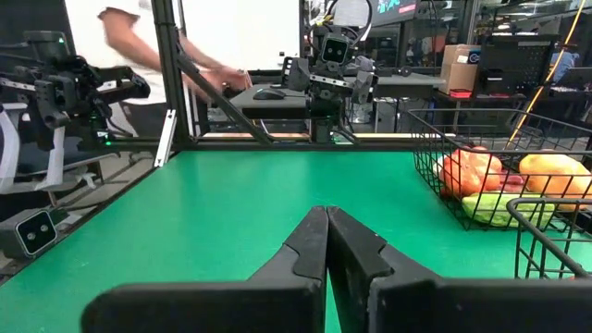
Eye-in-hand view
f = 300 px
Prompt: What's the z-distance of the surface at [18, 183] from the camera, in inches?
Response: 65.3 in.

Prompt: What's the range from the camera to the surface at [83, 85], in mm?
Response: 646 mm.

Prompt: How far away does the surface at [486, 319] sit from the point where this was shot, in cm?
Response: 3.6 cm.

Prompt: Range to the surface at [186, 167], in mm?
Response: 682 mm.

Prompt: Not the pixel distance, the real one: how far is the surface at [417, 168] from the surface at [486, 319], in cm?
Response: 65.7 cm.

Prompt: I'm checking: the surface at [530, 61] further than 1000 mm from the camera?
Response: Yep.

